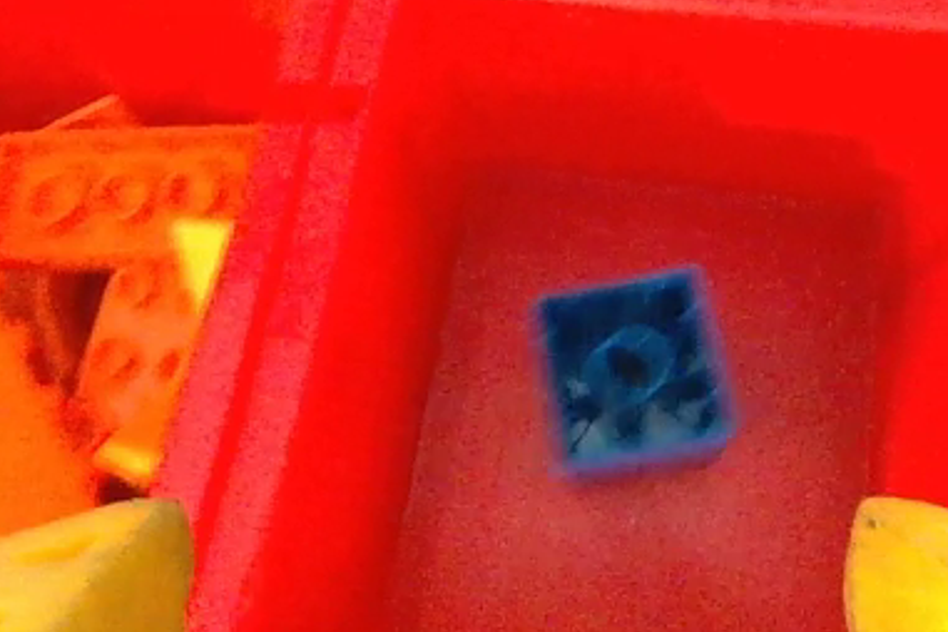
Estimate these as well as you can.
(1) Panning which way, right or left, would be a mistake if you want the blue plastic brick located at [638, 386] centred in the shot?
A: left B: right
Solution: A
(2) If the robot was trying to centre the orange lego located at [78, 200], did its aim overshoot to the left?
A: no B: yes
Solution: A
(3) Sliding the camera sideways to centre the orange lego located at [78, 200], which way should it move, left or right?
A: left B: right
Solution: A
